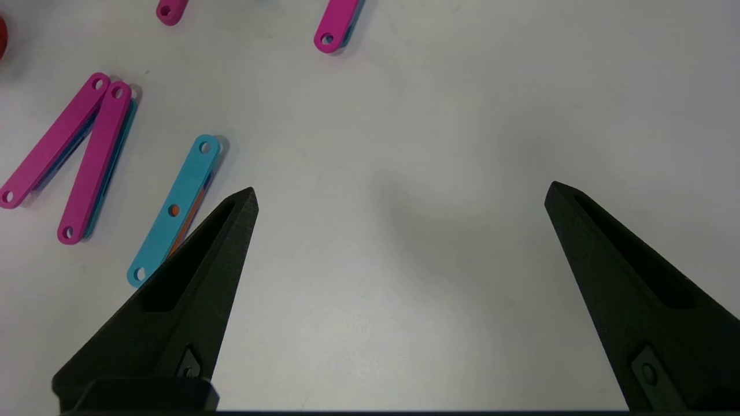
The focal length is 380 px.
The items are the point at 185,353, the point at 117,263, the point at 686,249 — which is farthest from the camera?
the point at 117,263

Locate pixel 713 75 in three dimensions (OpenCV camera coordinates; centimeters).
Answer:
(21.5, -8.6, 23.6)

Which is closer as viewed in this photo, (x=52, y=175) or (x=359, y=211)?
(x=359, y=211)

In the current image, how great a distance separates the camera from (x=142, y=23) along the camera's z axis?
0.306 metres

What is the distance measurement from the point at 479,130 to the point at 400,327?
141mm

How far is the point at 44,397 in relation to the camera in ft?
0.901

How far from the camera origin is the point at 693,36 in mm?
240

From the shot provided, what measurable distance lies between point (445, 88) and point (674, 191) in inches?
6.17

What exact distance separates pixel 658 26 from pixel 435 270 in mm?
216

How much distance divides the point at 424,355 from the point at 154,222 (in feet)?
0.681

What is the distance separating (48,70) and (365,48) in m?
0.271

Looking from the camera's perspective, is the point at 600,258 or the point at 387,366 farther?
the point at 387,366

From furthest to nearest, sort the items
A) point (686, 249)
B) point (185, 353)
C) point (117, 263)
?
point (117, 263), point (686, 249), point (185, 353)

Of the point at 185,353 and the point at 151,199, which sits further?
the point at 151,199

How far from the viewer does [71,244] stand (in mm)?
277

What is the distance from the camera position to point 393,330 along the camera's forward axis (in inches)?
9.52

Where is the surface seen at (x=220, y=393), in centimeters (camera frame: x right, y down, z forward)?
(-10.3, 12.2, 25.3)

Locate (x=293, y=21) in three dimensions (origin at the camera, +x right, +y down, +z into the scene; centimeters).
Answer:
(-6.0, -14.6, 28.5)

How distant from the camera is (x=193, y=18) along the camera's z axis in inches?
11.78

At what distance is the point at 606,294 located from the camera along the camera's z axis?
0.091m

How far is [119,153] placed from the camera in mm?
293

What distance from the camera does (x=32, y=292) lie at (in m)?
0.288

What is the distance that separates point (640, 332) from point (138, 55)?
1.202 feet
